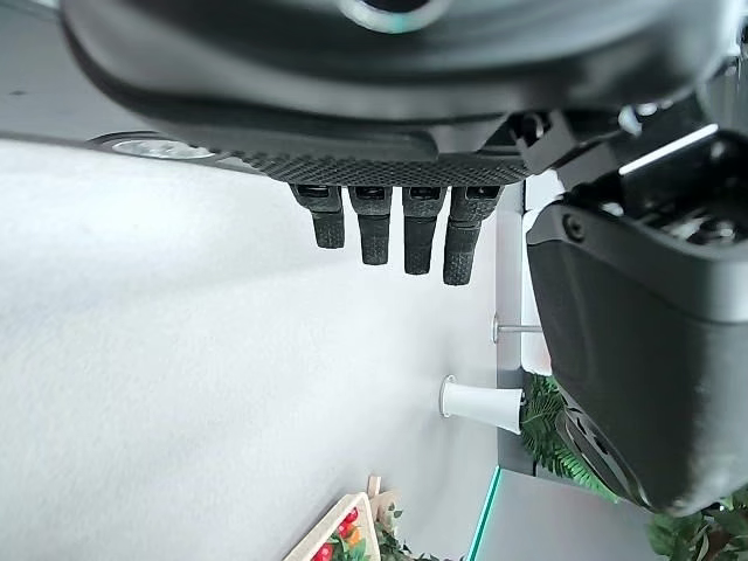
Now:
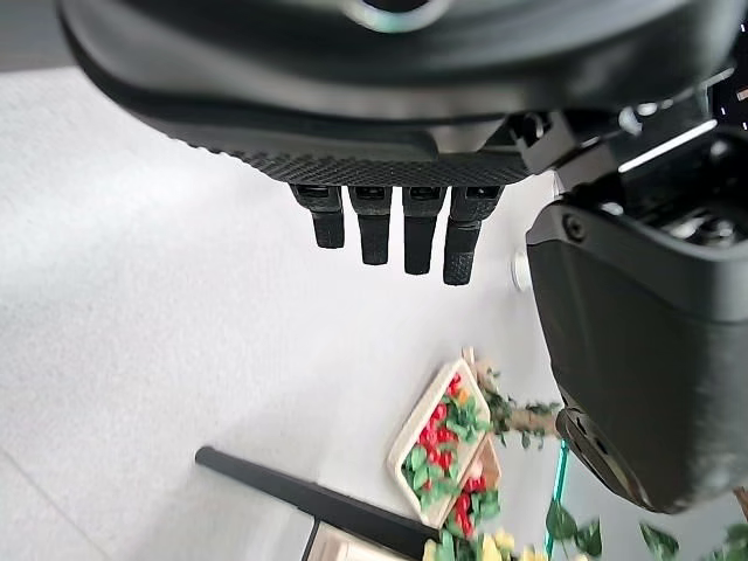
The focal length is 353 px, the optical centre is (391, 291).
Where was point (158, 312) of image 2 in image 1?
[36, 401]
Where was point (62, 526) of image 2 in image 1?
out of view
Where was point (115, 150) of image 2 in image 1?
[66, 228]
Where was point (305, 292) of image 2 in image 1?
[216, 397]
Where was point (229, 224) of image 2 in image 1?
[159, 317]
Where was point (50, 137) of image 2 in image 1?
[3, 205]
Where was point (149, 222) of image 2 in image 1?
[70, 303]
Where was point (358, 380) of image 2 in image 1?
[242, 504]
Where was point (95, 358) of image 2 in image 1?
out of view
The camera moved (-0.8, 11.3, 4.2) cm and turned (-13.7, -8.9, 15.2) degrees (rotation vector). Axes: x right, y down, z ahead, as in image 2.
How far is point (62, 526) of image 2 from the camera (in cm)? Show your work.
Same point in image 1: out of view, so can't triangulate
Depth ≈ 46.3 cm
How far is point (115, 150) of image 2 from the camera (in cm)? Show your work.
Same point in image 1: (66, 228)
Lens distortion: small
Corrected for the turn = (66, 228) rotated by (13.7, 8.9, -15.2) degrees = (130, 226)
Parallax in y = 226 - 150 = 76 px
Pixels from centre = 226 - 291 = -65 px
Depth = (focal length · move down - pixels from centre · move ahead) / parallax = (353 · 11.3 - (-65) · 4.2) / 76 = (3988.9 - (-273)) / 76 = 4261.9 / 76 = 56.1 cm
